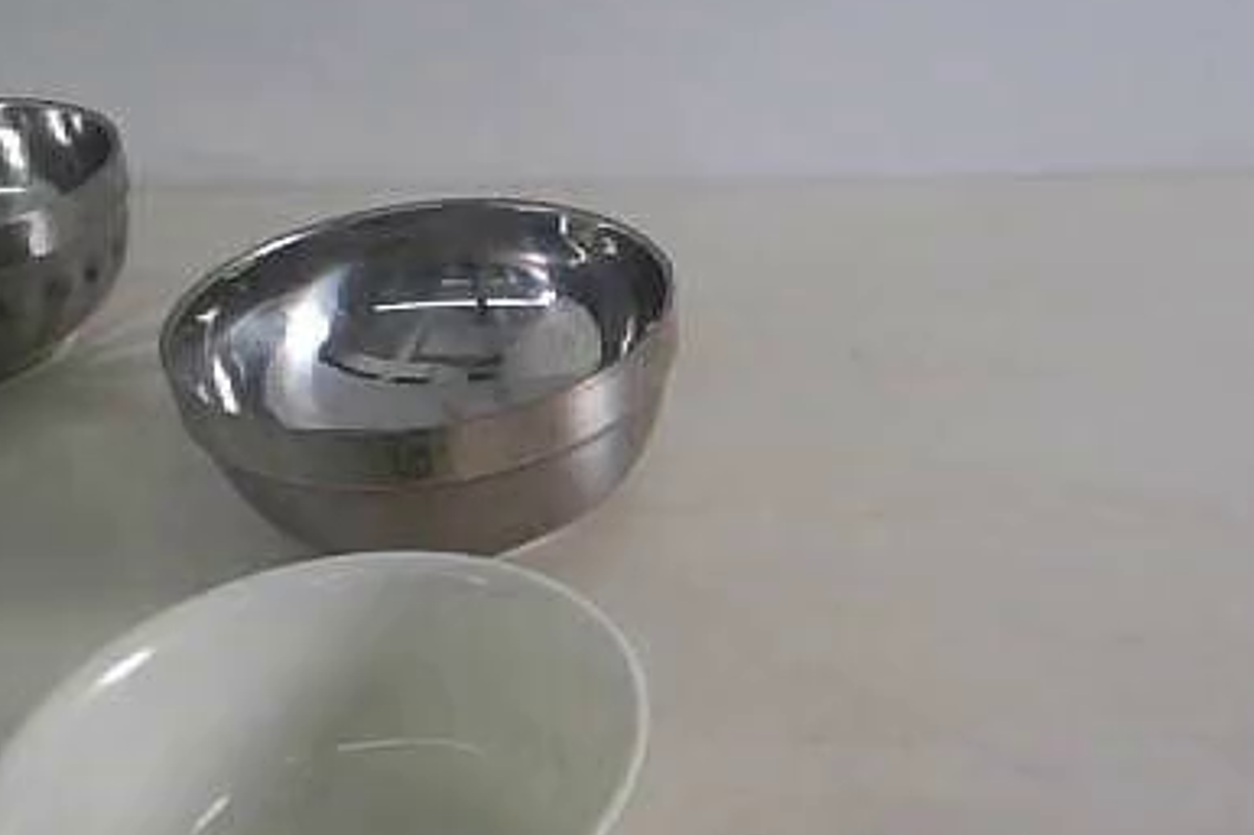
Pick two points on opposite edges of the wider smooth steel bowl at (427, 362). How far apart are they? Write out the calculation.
Physical size ≈ 13.1 cm
Opposite edges: (164, 376), (667, 376)
Size in pixels = 667 - 164 = 503 px
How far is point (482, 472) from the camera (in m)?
0.405
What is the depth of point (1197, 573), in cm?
44.4
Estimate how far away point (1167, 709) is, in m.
0.398
